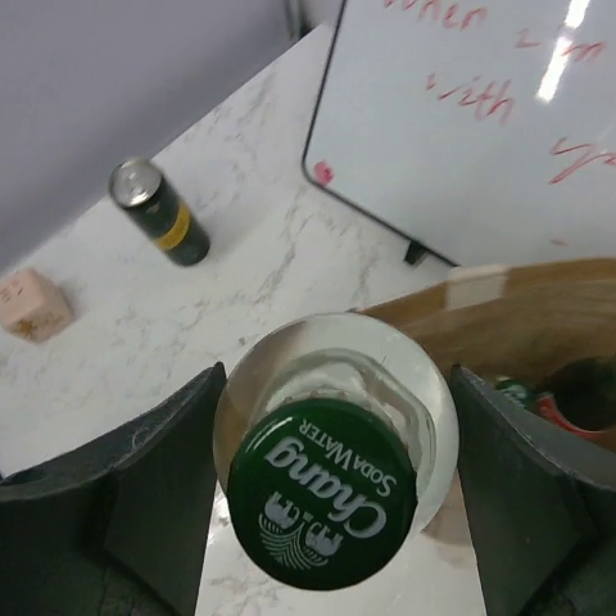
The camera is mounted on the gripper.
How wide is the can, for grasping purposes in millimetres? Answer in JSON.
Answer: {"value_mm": 50}
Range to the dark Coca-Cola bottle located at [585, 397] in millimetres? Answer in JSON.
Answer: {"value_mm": 344}
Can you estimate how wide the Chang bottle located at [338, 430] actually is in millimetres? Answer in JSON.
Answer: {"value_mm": 59}
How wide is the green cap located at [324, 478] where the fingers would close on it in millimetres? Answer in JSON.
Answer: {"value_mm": 36}
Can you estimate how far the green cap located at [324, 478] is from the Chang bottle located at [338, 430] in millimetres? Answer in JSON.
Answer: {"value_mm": 9}
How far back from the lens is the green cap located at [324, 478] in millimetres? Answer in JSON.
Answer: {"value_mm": 94}
